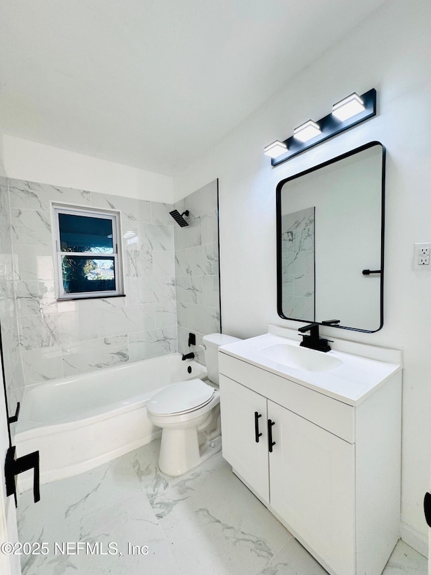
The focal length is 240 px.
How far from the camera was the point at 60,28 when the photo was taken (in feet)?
3.74

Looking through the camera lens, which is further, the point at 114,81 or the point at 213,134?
the point at 213,134

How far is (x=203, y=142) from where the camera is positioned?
6.97ft

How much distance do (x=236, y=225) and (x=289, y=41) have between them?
1065mm

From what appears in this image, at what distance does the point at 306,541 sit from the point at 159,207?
285 centimetres

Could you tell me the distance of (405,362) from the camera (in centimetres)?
109

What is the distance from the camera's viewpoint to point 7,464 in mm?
506

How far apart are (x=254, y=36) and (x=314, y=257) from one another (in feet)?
3.85

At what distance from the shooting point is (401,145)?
3.47 feet

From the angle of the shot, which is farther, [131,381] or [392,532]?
[131,381]

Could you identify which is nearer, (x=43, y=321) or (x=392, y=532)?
(x=392, y=532)

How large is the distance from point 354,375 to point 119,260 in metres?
2.33

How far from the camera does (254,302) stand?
1847mm

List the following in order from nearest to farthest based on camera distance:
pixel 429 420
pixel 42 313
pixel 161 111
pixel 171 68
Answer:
pixel 429 420, pixel 171 68, pixel 161 111, pixel 42 313

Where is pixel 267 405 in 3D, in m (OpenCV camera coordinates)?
(0.25, 0.57, 1.17)

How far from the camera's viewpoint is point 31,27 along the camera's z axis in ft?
3.70

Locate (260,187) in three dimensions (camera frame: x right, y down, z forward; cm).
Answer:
(33, -72, 173)

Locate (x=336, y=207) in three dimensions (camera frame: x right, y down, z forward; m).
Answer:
(0.67, -0.44, 1.33)

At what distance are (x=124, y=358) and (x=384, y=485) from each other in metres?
2.27

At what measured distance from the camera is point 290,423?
1062 mm

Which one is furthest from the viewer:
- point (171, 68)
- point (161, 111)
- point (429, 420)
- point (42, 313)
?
point (42, 313)

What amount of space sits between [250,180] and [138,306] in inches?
67.5

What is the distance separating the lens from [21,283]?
2020 mm
